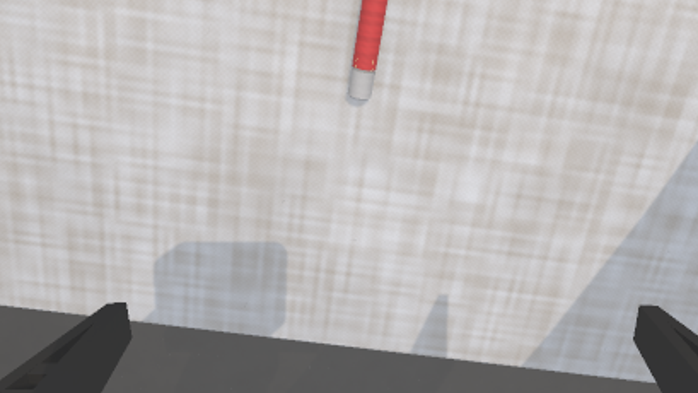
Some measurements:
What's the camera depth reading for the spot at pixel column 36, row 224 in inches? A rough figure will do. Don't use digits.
nine inches
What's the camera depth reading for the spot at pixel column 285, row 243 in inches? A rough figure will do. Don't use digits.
nine inches
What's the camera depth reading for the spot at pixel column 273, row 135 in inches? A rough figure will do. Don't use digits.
eight inches
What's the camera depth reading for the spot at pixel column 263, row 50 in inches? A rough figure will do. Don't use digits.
eight inches
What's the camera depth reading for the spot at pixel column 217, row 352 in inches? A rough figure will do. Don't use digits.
fifty-two inches
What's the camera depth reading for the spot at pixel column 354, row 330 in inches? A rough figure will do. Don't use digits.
ten inches
